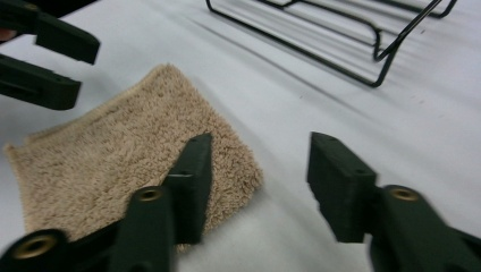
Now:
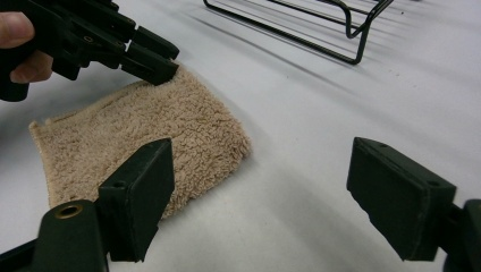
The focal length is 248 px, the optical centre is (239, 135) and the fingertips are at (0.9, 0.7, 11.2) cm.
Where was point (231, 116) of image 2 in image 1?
[241, 142]
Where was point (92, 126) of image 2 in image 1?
[78, 145]
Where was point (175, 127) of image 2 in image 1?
[175, 151]
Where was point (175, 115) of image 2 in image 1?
[174, 136]
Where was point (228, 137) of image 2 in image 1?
[238, 169]
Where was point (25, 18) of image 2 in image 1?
out of view
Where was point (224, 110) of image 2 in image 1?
[232, 135]
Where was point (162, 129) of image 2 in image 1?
[161, 154]
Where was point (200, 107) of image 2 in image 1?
[204, 130]
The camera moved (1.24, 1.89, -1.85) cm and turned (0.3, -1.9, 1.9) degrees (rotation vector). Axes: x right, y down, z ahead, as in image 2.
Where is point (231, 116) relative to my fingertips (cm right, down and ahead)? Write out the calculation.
Match in image 1: (241, 142)
Lens distortion: small
Without the rotation = (241, 142) rotated by (-0.3, 1.9, -1.9) degrees = (249, 143)
Shift in y = 143 - 116 = 27 px
Pixels from centre = 143 - 135 = 8 px
Depth = (focal length * move down - pixels from centre * move ahead) / shift = (248 * 1.89 - 8 * (-1.85)) / 27 = (468.72 - (-14.8)) / 27 = 483.52 / 27 = 17.9 cm
Right of the camera = (x - centre x) * depth / focal length = (231 - 239) * 17.9 / 248 = -0.6 cm
Down from the camera = (y - centre y) * depth / focal length = (116 - 135) * 17.9 / 248 = -1.4 cm
From the fingertips = (right, down, depth) - fingertips = (-0.6, -1.4, 17.9) - (0.9, 0.7, 11.2) = (-1.5, -2.1, 6.7) cm
Between the fingers? no
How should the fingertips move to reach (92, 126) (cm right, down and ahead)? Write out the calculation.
Match in image 1: (78, 145)
Lens distortion: small
Without the rotation = (78, 145) rotated by (-0.3, 1.9, -1.9) degrees = (90, 151)
Shift in y = 151 - 126 = 25 px
Pixels from centre = 151 - 135 = 16 px
Depth = (focal length * move down - pixels from centre * move ahead) / shift = (248 * 1.89 - 16 * (-1.85)) / 25 = (468.72 - (-29.6)) / 25 = 498.32 / 25 = 19.9 cm
Right of the camera: about -11.9 cm
Down from the camera: about -0.8 cm
From the fingertips = (right, down, depth) - fingertips = (-11.9, -0.8, 19.9) - (0.9, 0.7, 11.2) = (-12.8, -1.5, 8.7) cm
Between the fingers? no
